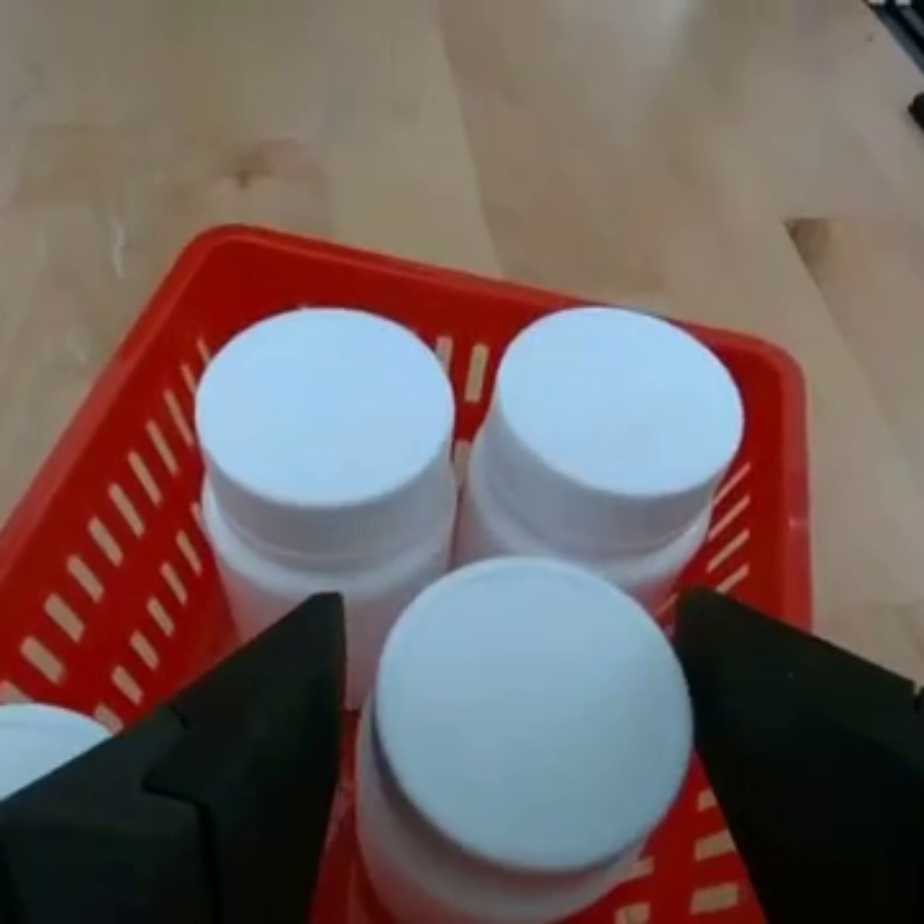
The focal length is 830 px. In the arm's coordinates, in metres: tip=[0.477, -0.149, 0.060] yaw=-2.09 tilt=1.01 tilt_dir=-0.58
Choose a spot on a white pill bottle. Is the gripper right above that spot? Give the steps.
White pill bottle: at (524, 719)
Where the gripper would land: (504, 614)
Gap right in the picture ≈ 0.000 m
Gap up in the picture ≈ -0.018 m
Picture right, in the arm's axes = (cos(yaw), sin(yaw)) = (cos(-2.09), sin(-2.09)) = (-0.496, -0.868)
Picture up, in the arm's axes = (-sin(yaw), cos(yaw)) = (0.868, -0.496)
Move = gap right × picture right + gap up × picture up = 0.000 × (-0.496, -0.868) + (-0.018) × (0.868, -0.496) = (-0.016, 0.009) m
Target = tip + move = (0.477, -0.149) + (-0.016, 0.009) = (0.461, -0.140) m
Distance to move = √((-0.016)² + 0.009²) = 0.018 m
Lined up (within 0.02 m)? 0.018 < 0.02, so yes
